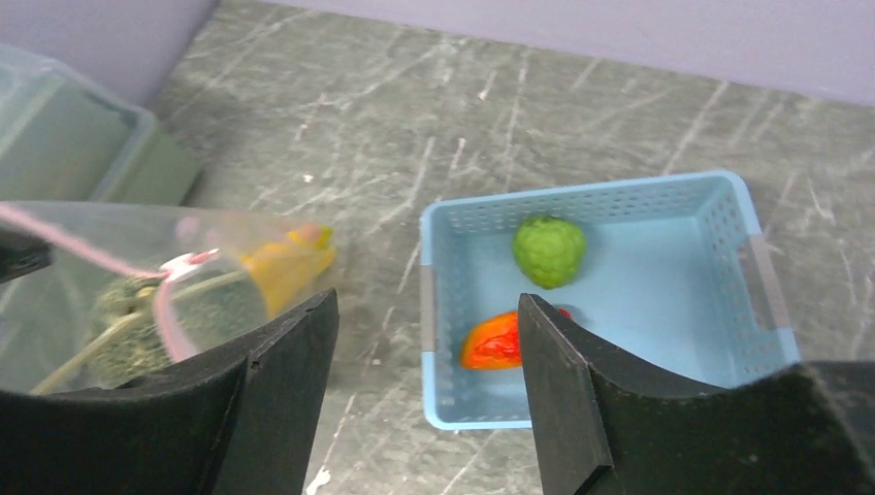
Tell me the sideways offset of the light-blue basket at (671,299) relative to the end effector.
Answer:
Probably 23.3 centimeters to the right.
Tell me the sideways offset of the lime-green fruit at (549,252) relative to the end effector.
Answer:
Probably 10.2 centimeters to the right.
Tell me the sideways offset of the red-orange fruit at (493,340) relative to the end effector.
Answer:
Probably 5.1 centimeters to the right.
